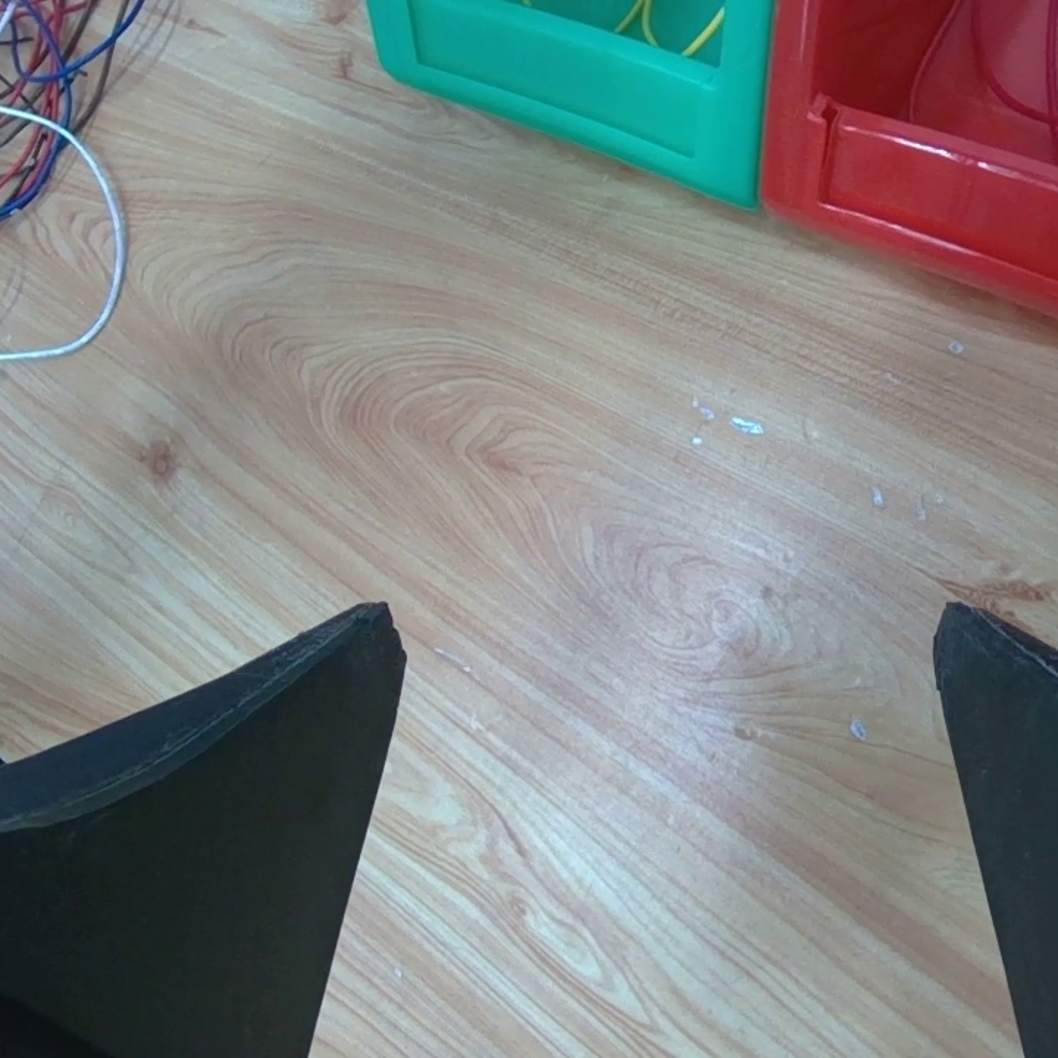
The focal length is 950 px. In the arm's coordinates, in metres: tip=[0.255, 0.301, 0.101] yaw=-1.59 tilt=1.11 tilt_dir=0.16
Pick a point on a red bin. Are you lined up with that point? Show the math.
Red bin: at (905, 141)
Spot straight below the gripper: (789, 661)
Gap right in the image: about 0.039 m
Gap up in the image: about 0.100 m
Image right, in the arm's axes = (cos(yaw), sin(yaw)) = (cos(-1.59), sin(-1.59)) = (-0.019, -1.000)
Image up, in the arm's axes = (-sin(yaw), cos(yaw)) = (1.000, -0.019)
Move = gap right * image right + gap up * image up = 0.039 * (-0.019, -1.000) + 0.100 * (1.000, -0.019) = (0.099, -0.041) m
New position = tip + move = (0.255, 0.301) + (0.099, -0.041) = (0.354, 0.260) m
Length of the move = sqrt(0.099^2 + (-0.041)^2) = 0.107 m
Lined up (within 0.02 m)? 0.107 >= 0.02, so no
